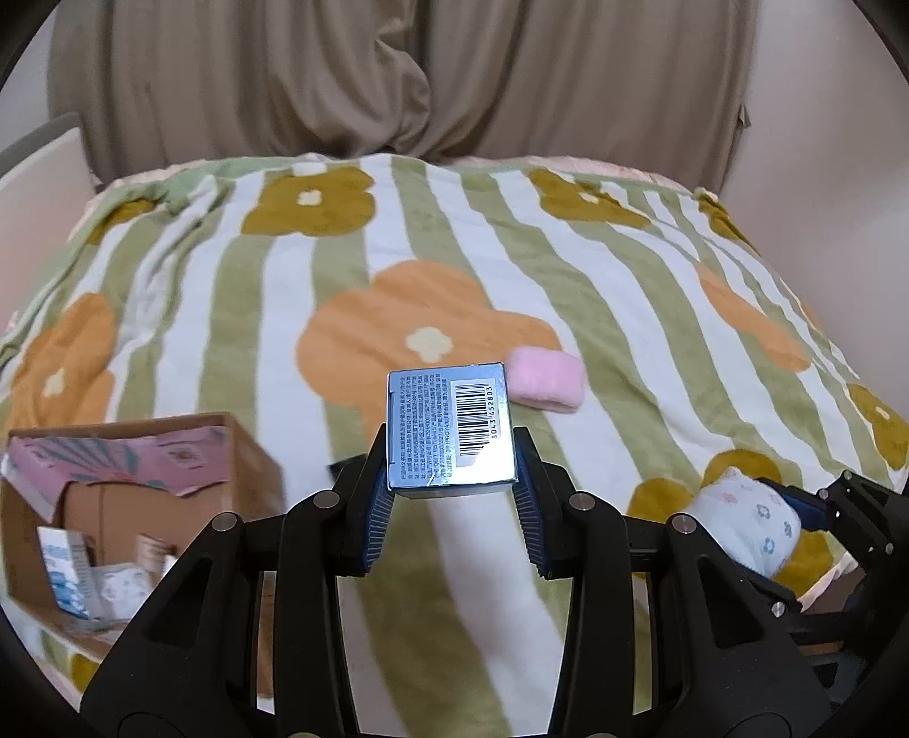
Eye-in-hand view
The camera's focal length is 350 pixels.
Query: How far should the jaws open to grab the blue box at (449, 419), in cm?
Result: Best guess: 3.6 cm.
Query: Can you see whether the pink towel at (547, 380) or the blue box at (449, 419) is farther from the camera?
Result: Farther: the pink towel
